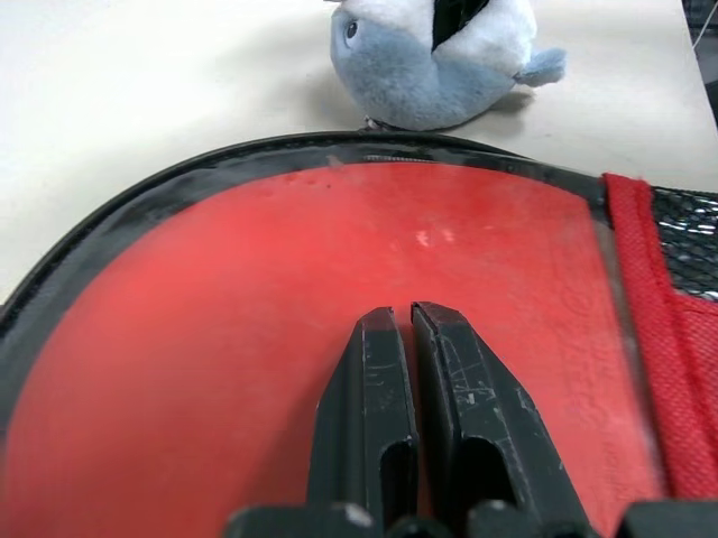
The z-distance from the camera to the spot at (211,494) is 3.4 in.
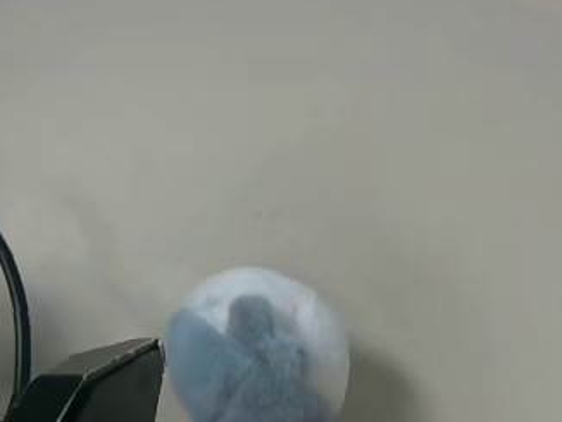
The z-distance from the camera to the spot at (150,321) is 12.7 in.
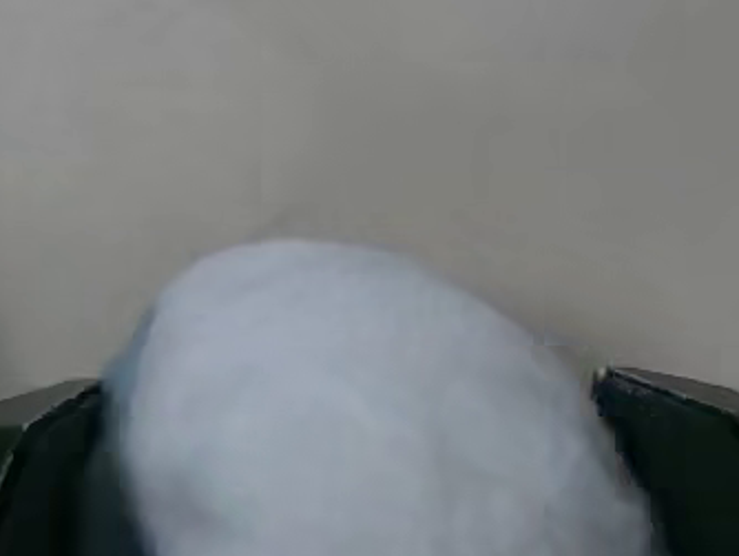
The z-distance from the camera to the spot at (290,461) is 2.9 in.
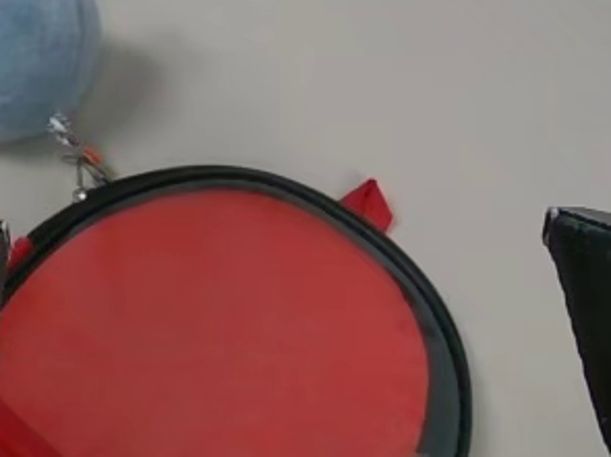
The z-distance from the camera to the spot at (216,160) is 13.6 in.
